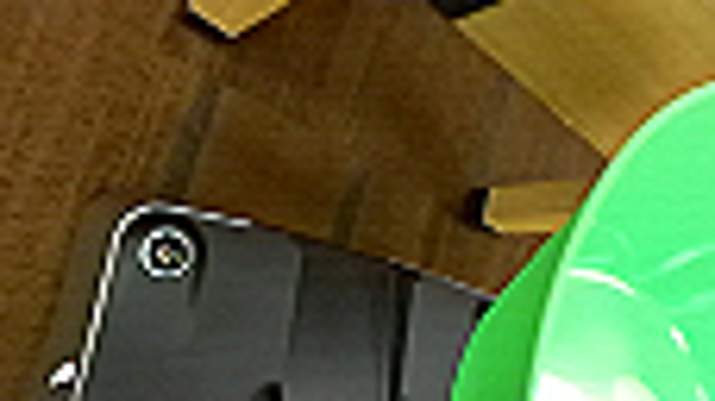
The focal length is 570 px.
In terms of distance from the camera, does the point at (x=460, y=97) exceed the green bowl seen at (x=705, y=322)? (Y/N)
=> Y
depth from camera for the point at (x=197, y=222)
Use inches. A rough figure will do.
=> 26
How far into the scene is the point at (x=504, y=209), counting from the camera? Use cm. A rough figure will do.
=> 116
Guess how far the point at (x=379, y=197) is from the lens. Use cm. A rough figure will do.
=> 114
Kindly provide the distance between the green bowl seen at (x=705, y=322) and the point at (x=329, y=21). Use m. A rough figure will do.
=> 1.00
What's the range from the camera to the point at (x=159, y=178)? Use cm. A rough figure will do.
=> 92
